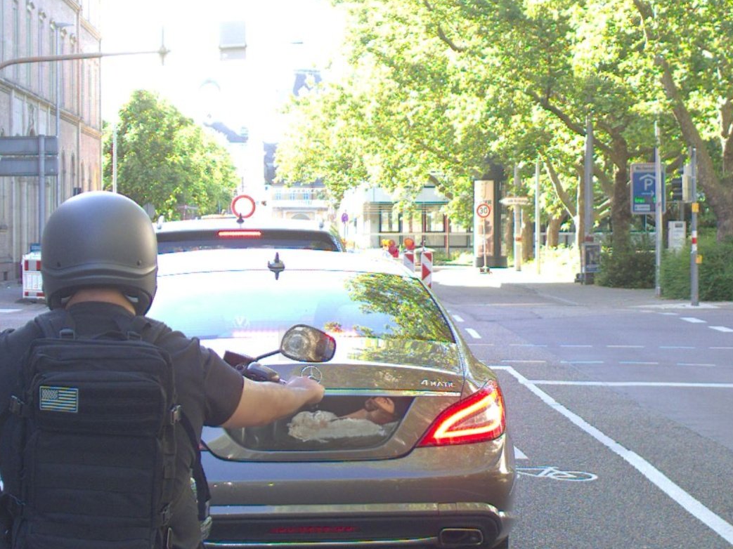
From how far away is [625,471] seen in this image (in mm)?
15530

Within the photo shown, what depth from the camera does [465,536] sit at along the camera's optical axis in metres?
9.18

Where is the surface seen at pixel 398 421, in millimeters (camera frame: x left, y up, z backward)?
(-121, -552, -9081)

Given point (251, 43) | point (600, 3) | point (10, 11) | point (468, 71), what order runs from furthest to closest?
point (468, 71), point (10, 11), point (600, 3), point (251, 43)

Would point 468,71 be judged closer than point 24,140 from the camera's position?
No

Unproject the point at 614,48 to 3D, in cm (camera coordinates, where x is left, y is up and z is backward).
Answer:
(-611, 553, -5940)

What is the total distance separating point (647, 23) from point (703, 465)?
40.2 metres

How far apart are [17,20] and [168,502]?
63.6m

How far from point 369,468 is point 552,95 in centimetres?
6717

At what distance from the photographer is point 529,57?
230 feet

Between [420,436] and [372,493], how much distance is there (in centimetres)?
30

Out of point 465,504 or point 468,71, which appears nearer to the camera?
point 465,504

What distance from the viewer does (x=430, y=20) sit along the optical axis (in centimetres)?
7630

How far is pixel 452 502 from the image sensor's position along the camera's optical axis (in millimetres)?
9175

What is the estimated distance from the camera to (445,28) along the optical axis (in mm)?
76222

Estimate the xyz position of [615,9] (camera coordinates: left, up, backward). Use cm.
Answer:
(-599, 635, -5801)

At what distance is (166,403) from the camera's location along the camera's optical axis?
4.85 meters

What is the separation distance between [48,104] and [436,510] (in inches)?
2586

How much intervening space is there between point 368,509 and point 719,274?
4709 cm

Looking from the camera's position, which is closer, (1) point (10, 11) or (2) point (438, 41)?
(1) point (10, 11)

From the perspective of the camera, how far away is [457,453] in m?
9.37

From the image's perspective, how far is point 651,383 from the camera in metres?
24.9

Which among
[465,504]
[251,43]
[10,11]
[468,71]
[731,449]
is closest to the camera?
[465,504]
